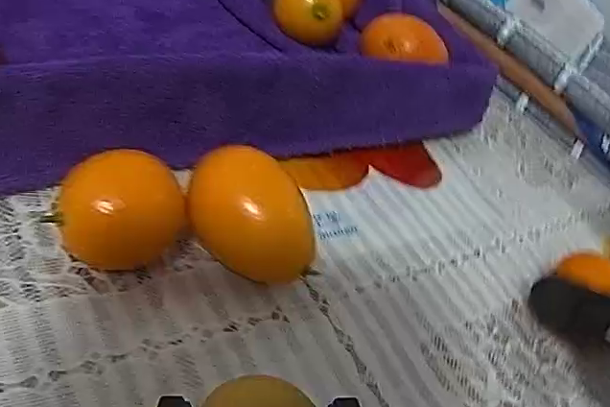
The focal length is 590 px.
Which way must the camera pan, left or right, for the big orange located at column 120, row 211 to arrive at the middle of the frame? left
To set a cup down as far from the big orange located at column 120, row 211 as possible, which side of the image should it go on, left or right? right
Is the horizontal gap from the purple towel located at column 125, row 4 to the left edge bigger than half the image width? no
